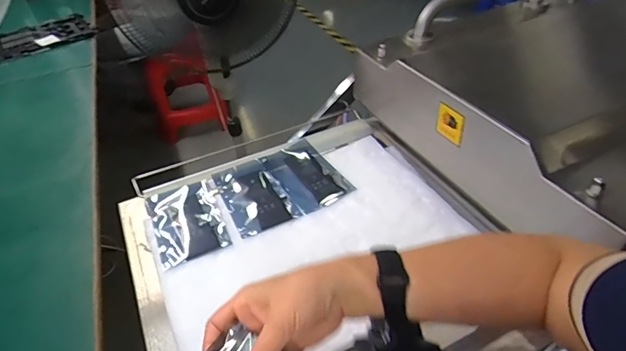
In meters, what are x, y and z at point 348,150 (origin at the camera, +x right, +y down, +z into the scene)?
(0.061, -0.043, 0.719)

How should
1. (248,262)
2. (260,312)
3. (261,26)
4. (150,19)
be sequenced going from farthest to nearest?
(150,19), (261,26), (248,262), (260,312)

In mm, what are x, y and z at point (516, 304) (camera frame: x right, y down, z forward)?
(173, 110, 357)

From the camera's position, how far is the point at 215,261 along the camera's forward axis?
21.90 inches

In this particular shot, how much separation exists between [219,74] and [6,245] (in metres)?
0.715

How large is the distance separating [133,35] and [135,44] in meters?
0.035

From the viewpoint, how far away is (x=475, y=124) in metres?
0.517

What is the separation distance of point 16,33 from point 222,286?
3.696ft

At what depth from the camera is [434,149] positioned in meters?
0.613

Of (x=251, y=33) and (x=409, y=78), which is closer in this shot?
(x=409, y=78)

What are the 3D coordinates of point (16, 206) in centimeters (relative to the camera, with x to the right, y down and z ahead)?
(-48.3, 5.0, 67.1)

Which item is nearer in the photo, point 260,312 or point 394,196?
point 260,312

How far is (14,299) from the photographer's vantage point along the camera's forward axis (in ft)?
1.813

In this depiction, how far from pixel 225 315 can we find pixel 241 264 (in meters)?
0.198

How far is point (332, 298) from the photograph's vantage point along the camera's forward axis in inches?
13.78

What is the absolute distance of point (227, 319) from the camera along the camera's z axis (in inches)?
14.24

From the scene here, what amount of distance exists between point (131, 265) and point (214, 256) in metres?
0.131

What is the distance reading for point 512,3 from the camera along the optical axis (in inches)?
30.99

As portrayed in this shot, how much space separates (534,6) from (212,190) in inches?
26.20

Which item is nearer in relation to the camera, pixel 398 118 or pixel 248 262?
pixel 248 262

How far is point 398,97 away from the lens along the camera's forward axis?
25.79 inches

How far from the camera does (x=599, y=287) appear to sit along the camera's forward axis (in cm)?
30.2

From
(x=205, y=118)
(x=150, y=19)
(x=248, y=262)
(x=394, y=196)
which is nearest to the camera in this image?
(x=248, y=262)
